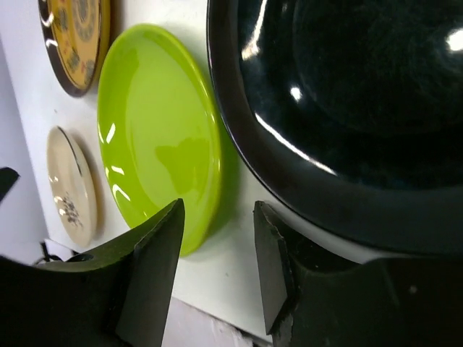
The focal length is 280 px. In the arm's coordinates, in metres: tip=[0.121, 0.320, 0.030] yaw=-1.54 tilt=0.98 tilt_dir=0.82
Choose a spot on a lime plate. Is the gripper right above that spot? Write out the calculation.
Lime plate: at (159, 137)
Spot straight below the gripper: (219, 209)
Gap right in the picture ≈ -0.074 m
Gap up in the picture ≈ 0.030 m
Picture right, in the arm's axes = (cos(yaw), sin(yaw)) = (cos(-1.54), sin(-1.54)) = (0.031, -1.000)
Picture up, in the arm's axes = (-sin(yaw), cos(yaw)) = (1.000, 0.031)
Move = gap right · picture right + gap up · picture up = -0.074 · (0.031, -1.000) + 0.030 · (1.000, 0.031) = (0.028, 0.075) m
Target = tip + move = (0.121, 0.320) + (0.028, 0.075) = (0.149, 0.395) m
Length of the move = √(0.028² + 0.075²) = 0.080 m
Lined up (within 0.02 m)? 0.080 ≥ 0.02, so no
